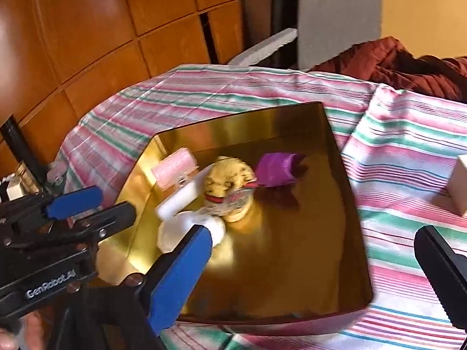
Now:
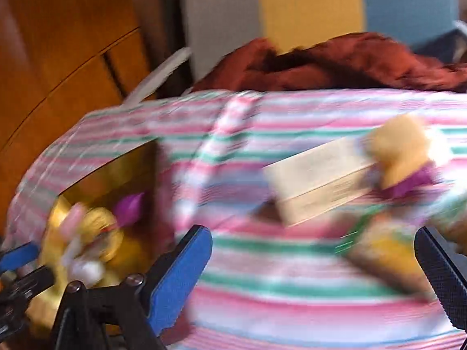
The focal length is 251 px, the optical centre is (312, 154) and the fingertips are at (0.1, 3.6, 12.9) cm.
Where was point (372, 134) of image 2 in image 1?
out of view
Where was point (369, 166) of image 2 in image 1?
out of view
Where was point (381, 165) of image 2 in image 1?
out of view
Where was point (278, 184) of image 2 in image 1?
[464, 175]
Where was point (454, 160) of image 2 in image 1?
out of view
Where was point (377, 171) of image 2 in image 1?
out of view
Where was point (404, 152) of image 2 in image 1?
out of view
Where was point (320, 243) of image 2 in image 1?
out of view
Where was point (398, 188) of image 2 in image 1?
out of view
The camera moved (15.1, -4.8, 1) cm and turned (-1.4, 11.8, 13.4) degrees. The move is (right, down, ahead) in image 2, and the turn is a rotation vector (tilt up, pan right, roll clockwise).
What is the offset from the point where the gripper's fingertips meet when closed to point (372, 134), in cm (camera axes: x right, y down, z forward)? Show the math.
Same point in image 1: out of view, so can't triangulate
Depth by eye ~ 26.7 cm
Right of the camera ~ 6.6 cm
Down from the camera ~ -2.2 cm
From the fingertips = (right, down, depth) - fingertips = (6.6, -2.2, 26.7) - (0.1, 3.6, 12.9) = (6.5, -5.8, 13.8) cm
Between the fingers? no
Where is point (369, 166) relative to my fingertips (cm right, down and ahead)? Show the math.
Same point in image 1: out of view, so can't triangulate
Depth by eye ~ 24.9 cm
Right of the camera = (x - centre x) * depth / focal length = (369 - 312) * 24.9 / 251 = 5.7 cm
Down from the camera = (y - centre y) * depth / focal length = (166 - 154) * 24.9 / 251 = 1.2 cm
From the fingertips = (right, down, depth) - fingertips = (5.7, 1.2, 24.9) - (0.1, 3.6, 12.9) = (5.6, -2.4, 12.0) cm
Between the fingers? no
